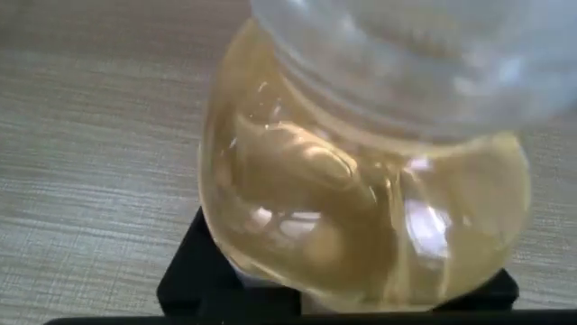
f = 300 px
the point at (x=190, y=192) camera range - 0.198 m
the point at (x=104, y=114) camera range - 0.219 m
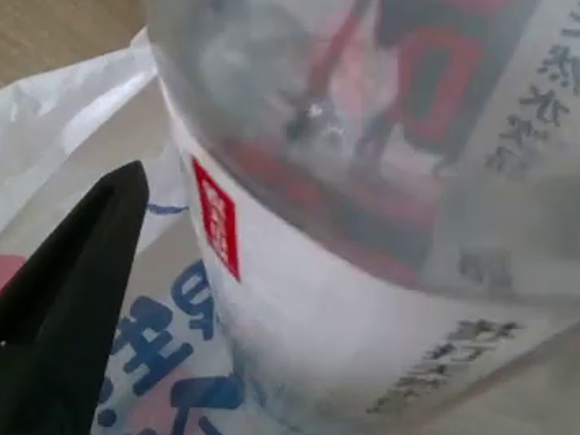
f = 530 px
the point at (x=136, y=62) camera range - 0.161 m
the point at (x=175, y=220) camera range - 0.178 m
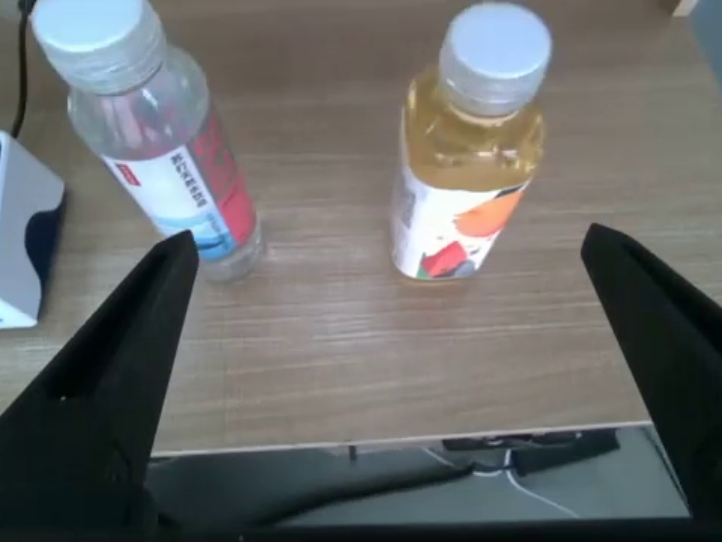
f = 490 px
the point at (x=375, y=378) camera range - 0.323 m
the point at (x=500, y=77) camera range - 0.189 m
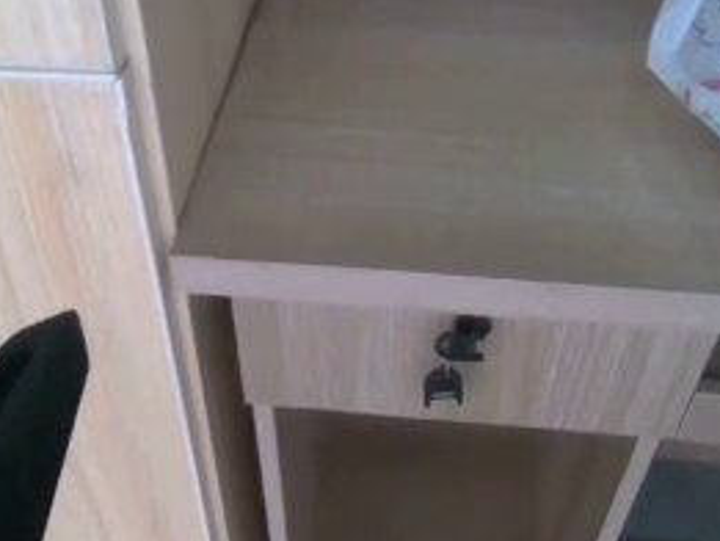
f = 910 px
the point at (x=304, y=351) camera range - 0.571 m
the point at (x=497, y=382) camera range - 0.576 m
